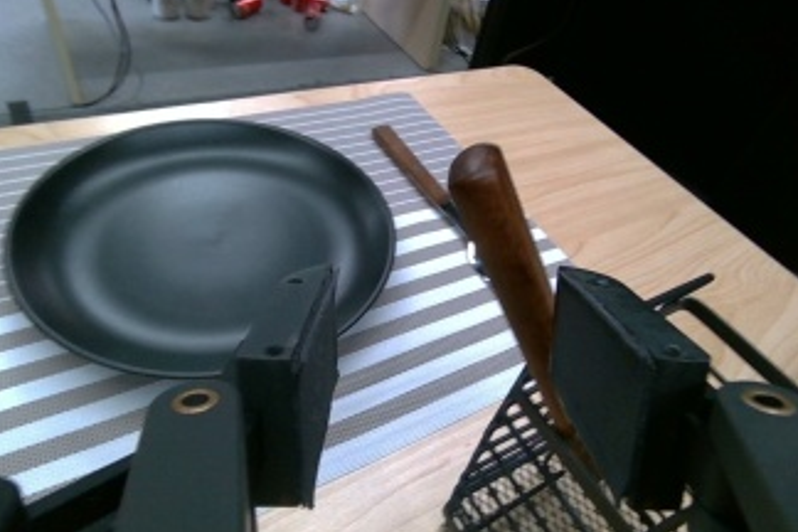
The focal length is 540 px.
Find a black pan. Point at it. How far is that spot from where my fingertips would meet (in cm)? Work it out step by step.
Where the fingertips would meet: at (444, 314), depth: about 11.4 cm
Black pan: at (161, 227), depth: about 32.3 cm
Forward = object depth - fingertip depth = 32.3 - 11.4 = 20.9 cm
Right of the fingertips: about -15.4 cm
Down from the fingertips: about -3.8 cm
Distance = sqrt(forward^2 + right^2 + down^2) = sqrt(20.9^2 + (-15.4)^2 + (-3.8)^2) = 26.2 cm
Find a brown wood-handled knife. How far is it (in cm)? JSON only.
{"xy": [483, 193], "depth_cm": 9.9}
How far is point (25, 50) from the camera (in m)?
1.678
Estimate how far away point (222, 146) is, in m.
0.371
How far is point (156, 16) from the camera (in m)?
1.964
